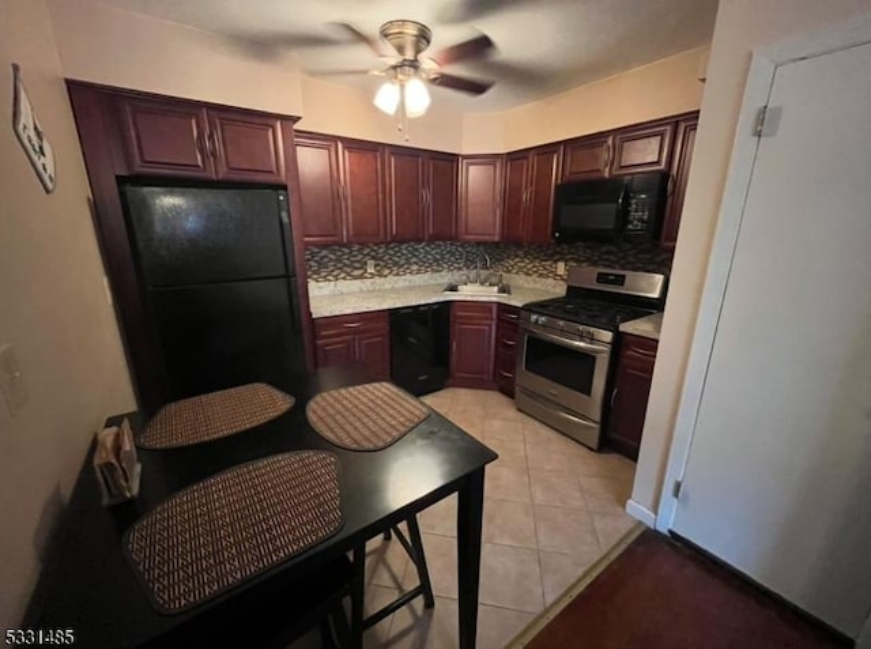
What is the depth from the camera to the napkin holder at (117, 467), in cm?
79.2
